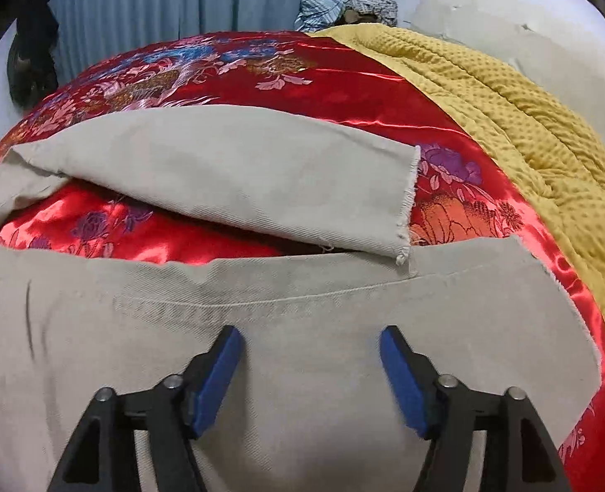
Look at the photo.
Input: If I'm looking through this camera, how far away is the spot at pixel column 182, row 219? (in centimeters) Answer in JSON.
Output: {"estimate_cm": 14.4}
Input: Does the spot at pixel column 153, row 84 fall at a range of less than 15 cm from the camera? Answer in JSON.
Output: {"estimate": false}
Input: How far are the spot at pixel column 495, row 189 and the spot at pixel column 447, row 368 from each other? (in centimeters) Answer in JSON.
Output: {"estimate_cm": 19.7}
